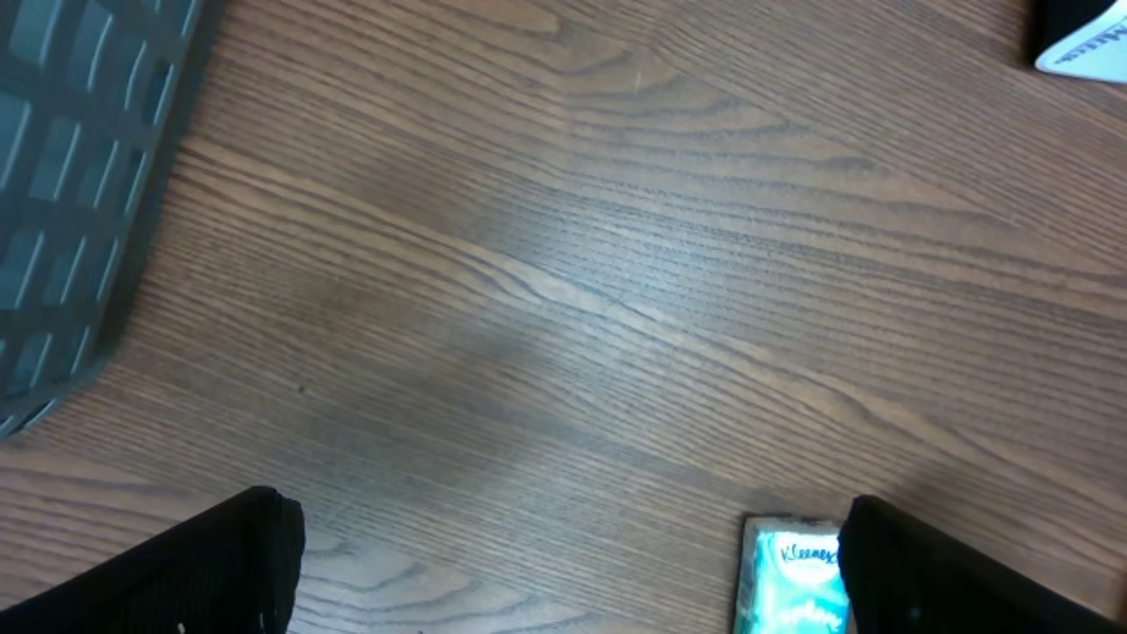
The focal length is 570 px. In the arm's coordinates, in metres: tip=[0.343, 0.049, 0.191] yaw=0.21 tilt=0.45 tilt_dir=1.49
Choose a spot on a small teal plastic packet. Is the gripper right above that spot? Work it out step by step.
Small teal plastic packet: at (793, 599)
Going straight down, the gripper lands at: (509, 374)
Error right in the picture ≈ 0.145 m
Error up in the picture ≈ -0.113 m
Picture right, in the arm's axes = (cos(yaw), sin(yaw)) = (cos(0.21), sin(0.21)) = (0.978, 0.208)
Picture up, in the arm's axes = (-sin(yaw), cos(yaw)) = (-0.208, 0.978)
Move = error right * picture right + error up * picture up = 0.145 * (0.978, 0.208) + (-0.113) * (-0.208, 0.978) = (0.165, -0.080) m
Goal = tip + move = (0.343, 0.049) + (0.165, -0.080) = (0.508, -0.031) m
Length of the move = sqrt(0.165^2 + (-0.080)^2) = 0.183 m
Lined up (within 0.02 m)? 0.183 >= 0.02, so no
